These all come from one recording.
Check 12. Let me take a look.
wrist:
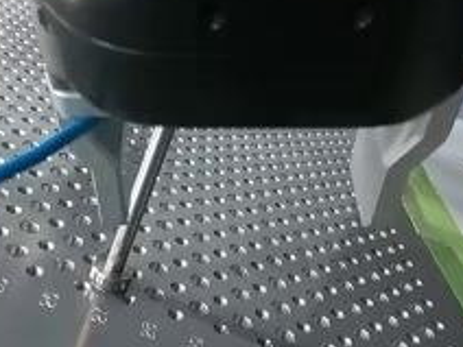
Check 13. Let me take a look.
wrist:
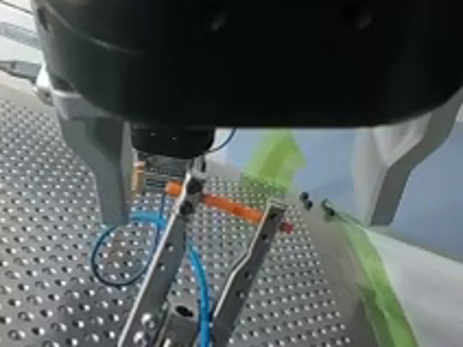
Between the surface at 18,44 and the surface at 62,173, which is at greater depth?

Between the surface at 62,173 and the surface at 18,44, the one that lies farther from the camera is the surface at 18,44.

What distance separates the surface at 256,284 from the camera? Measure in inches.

The photo places the surface at 256,284 at a depth of 21.9 in.

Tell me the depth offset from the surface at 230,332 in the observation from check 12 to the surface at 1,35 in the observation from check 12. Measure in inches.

Along the depth axis, the surface at 1,35 in the observation from check 12 lies beyond the surface at 230,332 in the observation from check 12 by 8.8 in.

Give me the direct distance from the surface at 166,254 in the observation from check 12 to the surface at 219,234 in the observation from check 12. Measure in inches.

The estimated distance from the surface at 219,234 in the observation from check 12 to the surface at 166,254 in the observation from check 12 is 1.9 in.

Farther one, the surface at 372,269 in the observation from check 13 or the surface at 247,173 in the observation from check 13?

Comparing how far the surface at 372,269 in the observation from check 13 and the surface at 247,173 in the observation from check 13 are from the camera, the farther is the surface at 247,173 in the observation from check 13.

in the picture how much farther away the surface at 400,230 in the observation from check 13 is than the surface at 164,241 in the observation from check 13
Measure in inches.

Taking the surface at 164,241 in the observation from check 13 as the reference, the surface at 400,230 in the observation from check 13 is farther away by 30.0 in.

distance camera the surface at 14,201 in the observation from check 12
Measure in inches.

Along the camera's viewing axis, the surface at 14,201 in the observation from check 12 is 11.8 in out.

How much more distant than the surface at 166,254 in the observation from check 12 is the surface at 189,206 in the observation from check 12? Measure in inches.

The range offset of the surface at 189,206 in the observation from check 12 beyond the surface at 166,254 in the observation from check 12 is 2.1 in.

